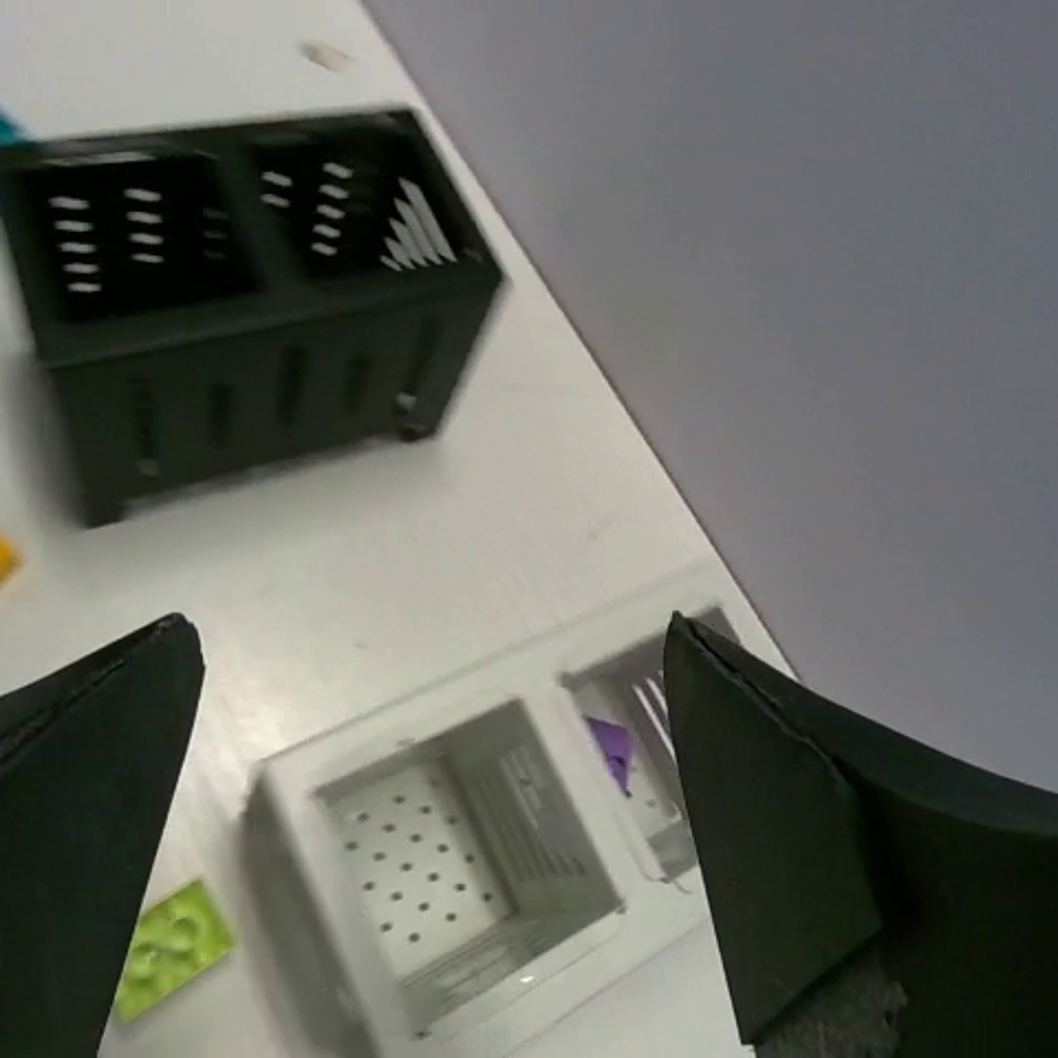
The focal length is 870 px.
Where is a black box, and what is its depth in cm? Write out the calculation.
Location: (250, 296)
Opposite edges: (35, 339), (473, 221)
Size in the image = √((473 − 35)² + (339 − 221)²) = 454 px
Actual size ≈ 18.4 cm
Distance from the camera = focal length × actual size / size in the image = 870 × 18.4 / 454 = 35.3 cm
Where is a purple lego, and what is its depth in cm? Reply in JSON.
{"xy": [622, 743], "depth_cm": 40.3}
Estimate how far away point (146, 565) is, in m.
0.41
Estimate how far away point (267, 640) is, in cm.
41.0
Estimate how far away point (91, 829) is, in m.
0.11
